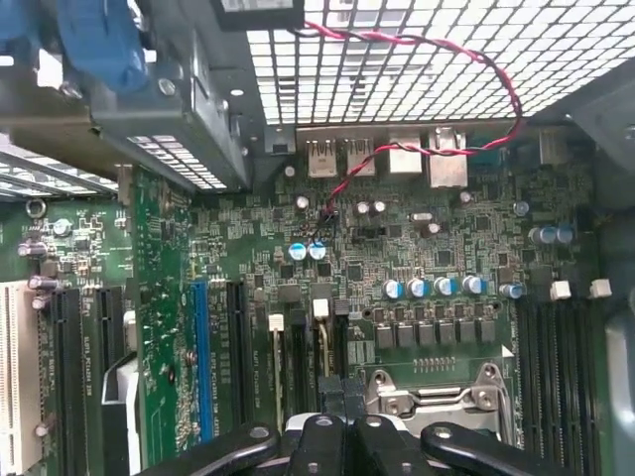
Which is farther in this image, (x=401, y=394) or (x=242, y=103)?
(x=401, y=394)

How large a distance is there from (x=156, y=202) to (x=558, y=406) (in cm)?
21.2

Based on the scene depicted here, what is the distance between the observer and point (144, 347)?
0.123 metres

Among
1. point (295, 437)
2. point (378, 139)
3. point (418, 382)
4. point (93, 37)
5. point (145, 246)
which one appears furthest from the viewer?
point (418, 382)

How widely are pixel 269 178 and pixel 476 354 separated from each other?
0.449 feet

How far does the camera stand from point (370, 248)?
0.646 feet

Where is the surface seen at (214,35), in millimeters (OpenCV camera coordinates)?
(-24, -49, 91)

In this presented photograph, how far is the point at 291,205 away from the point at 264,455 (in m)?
0.124

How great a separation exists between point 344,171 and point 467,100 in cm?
6.4

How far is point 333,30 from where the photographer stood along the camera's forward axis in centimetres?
9.0

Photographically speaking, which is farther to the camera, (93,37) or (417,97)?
(417,97)

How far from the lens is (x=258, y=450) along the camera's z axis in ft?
0.301

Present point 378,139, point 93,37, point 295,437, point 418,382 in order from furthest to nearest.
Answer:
point 418,382
point 378,139
point 295,437
point 93,37

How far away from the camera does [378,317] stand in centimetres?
19.6

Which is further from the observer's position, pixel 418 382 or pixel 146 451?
pixel 418 382

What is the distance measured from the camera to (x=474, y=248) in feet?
0.654

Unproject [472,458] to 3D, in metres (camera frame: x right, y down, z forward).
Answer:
(0.039, 0.053, 0.096)

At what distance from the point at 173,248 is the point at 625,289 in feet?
0.694

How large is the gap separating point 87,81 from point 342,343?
149 mm

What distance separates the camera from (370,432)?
106 mm

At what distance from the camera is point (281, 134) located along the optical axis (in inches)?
6.54

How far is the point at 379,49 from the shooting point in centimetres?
10.1

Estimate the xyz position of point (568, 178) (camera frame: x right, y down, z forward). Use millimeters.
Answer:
(132, -34, 203)
